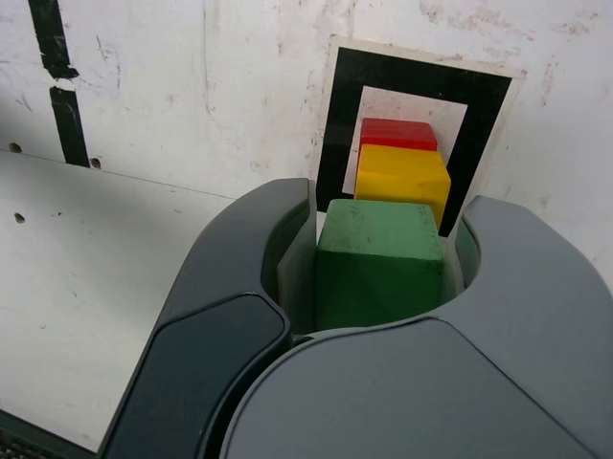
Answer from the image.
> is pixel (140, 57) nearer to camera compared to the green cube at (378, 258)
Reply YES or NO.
NO
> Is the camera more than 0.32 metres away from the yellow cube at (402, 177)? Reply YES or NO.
NO
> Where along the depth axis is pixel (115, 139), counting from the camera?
0.264 metres
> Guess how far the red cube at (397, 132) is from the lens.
0.198 metres
